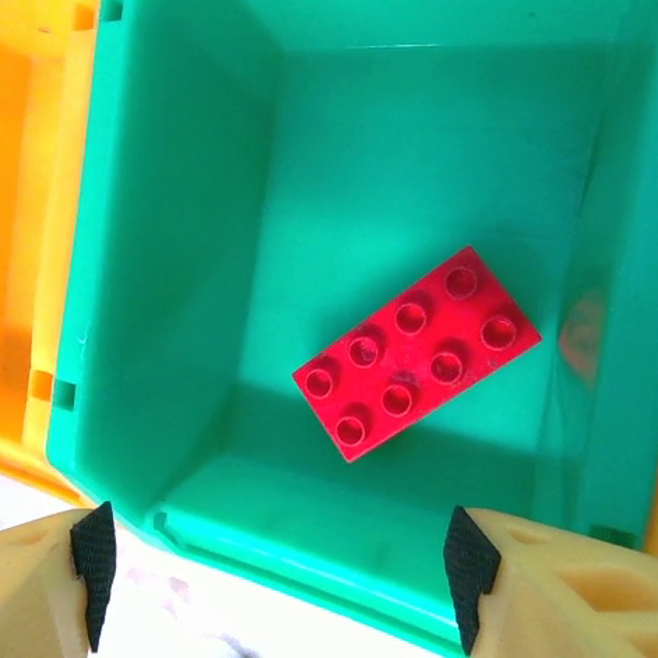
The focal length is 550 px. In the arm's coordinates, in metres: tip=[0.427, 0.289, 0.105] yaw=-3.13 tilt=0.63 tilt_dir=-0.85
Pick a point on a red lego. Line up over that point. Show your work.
Red lego: pixel (453, 329)
Where the gripper would land: (395, 443)
Error right in the picture ≈ 0.020 m
Error up in the picture ≈ 0.036 m
Picture right, in the arm's axes = (cos(yaw), sin(yaw)) = (cos(-3.13), sin(-3.13)) = (-1.000, -0.012)
Picture up, in the arm's axes = (-sin(yaw), cos(yaw)) = (0.012, -1.000)
Move = error right · picture right + error up · picture up = 0.020 · (-1.000, -0.012) + 0.036 · (0.012, -1.000) = (-0.020, -0.036) m
New position = tip + move = (0.427, 0.289) + (-0.020, -0.036) = (0.407, 0.253) m
Distance to move = √((-0.020)² + (-0.036)²) = 0.041 m
Lined up to begin with (within 0.02 m)? 0.041 ≥ 0.02, so no
